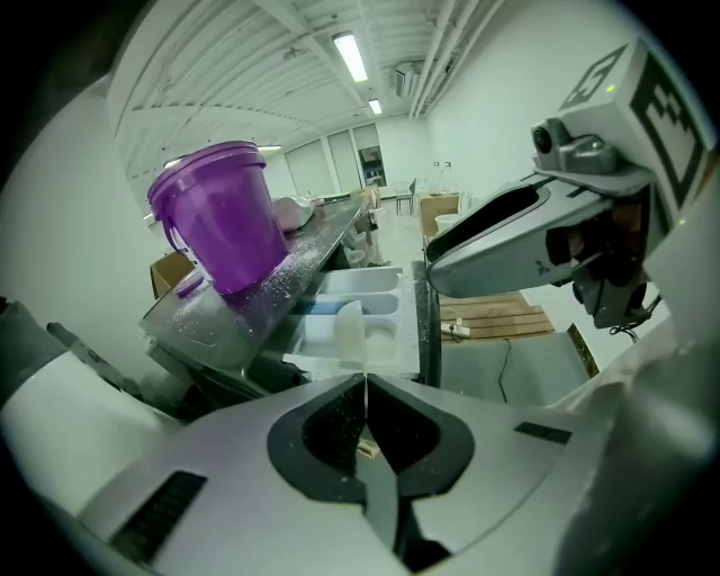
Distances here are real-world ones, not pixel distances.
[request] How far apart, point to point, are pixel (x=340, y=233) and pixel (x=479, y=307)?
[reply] Roughly 54.1 inches in a straight line.
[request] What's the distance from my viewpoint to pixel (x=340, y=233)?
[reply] Its depth is about 10.4 inches.
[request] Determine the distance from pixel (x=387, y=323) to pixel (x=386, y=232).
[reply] ~127.3 inches
